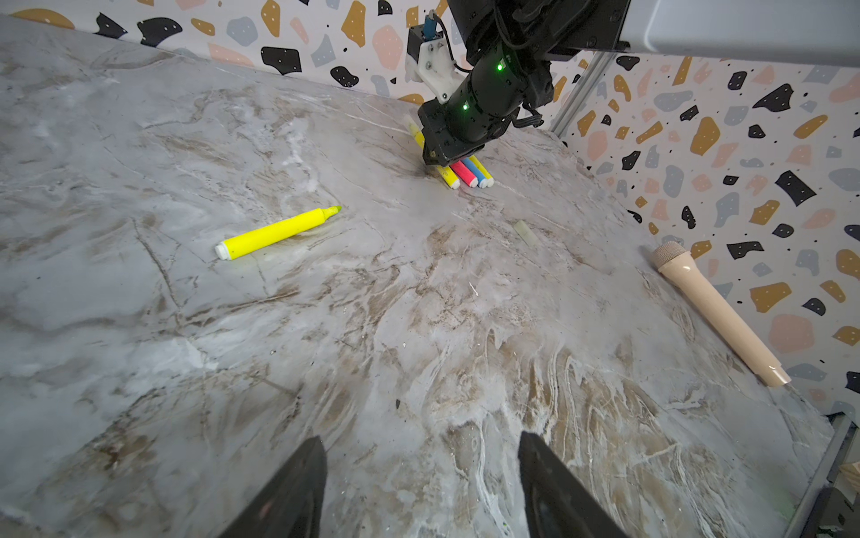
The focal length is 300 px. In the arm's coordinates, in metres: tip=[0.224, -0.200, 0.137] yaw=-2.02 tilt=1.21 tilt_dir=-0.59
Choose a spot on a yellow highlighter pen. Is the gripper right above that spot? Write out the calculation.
Yellow highlighter pen: pixel (240, 245)
Going straight down, the gripper lands at: (346, 514)
Error right in the image ≈ -0.116 m
Error up in the image ≈ 0.164 m
Image right, in the arm's axes = (cos(yaw), sin(yaw)) = (cos(-2.02), sin(-2.02)) = (-0.434, -0.901)
Image up, in the arm's axes = (-sin(yaw), cos(yaw)) = (0.901, -0.434)
Move = error right × image right + error up × image up = -0.116 × (-0.434, -0.901) + 0.164 × (0.901, -0.434) = (0.198, 0.033) m
Target = tip + move = (0.224, -0.200) + (0.198, 0.033) = (0.422, -0.167) m
Length of the move = √(0.198² + 0.033²) = 0.201 m
Lined up (within 0.02 m)? 0.201 ≥ 0.02, so no
